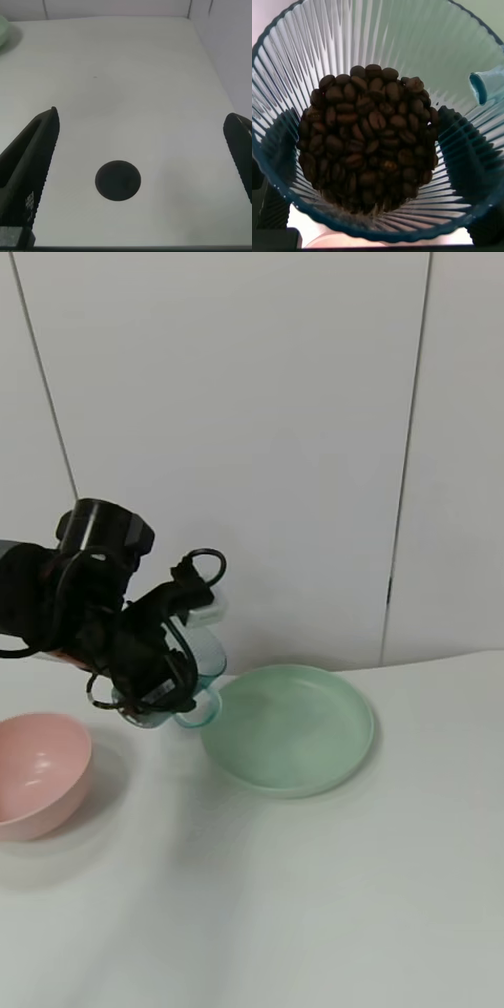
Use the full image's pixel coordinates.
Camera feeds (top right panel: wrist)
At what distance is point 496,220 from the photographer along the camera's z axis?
0.253 ft

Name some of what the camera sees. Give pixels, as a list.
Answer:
- cup (387,120)

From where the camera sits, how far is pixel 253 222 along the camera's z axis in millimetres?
62

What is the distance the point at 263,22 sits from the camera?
0.732ft

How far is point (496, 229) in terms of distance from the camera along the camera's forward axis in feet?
0.252
